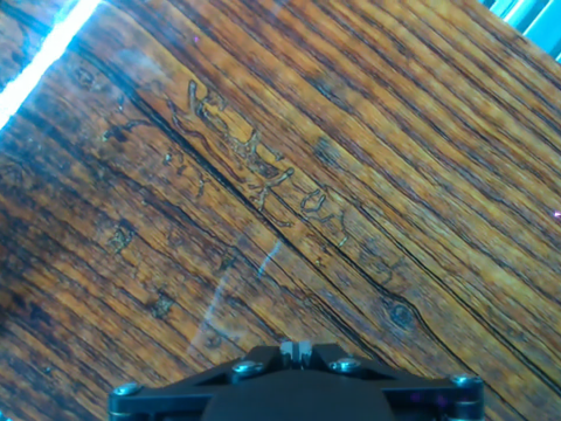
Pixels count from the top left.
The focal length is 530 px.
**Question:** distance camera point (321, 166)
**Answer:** 513 millimeters

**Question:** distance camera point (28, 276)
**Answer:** 538 millimeters

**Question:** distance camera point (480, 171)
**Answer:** 501 millimeters

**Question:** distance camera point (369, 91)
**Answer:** 509 millimeters

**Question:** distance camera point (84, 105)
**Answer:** 530 millimeters

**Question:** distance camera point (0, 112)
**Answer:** 536 millimeters

